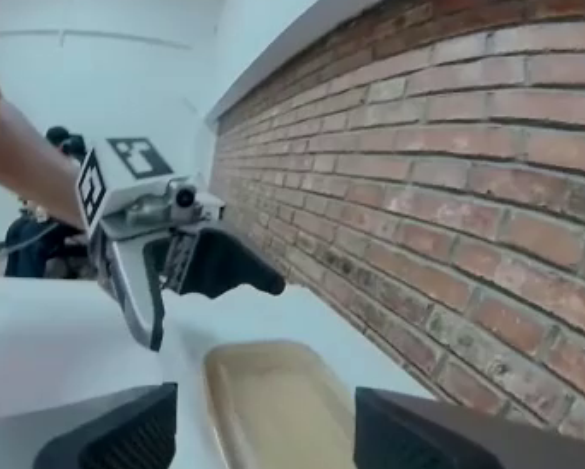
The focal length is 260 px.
**Say whether pixel (147, 324) is located less than 9 cm from the camera that shot this. Format: JSON**
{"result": false}

**From this vantage point, how far off is pixel (144, 310)? I need it in centimetres. Format: JSON**
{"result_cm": 13.8}

**How big is the depth gap between pixel (115, 94) and pixel (365, 79)? I need it in centimetres. Format: JSON**
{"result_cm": 133.9}

**Depth check: which is nearer the camera, pixel (236, 416) or pixel (288, 144)? Format: JSON**
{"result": "pixel (236, 416)"}

**What's the camera's distance to pixel (207, 33)? I need it in centimetres. Format: JSON**
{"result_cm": 217.3}

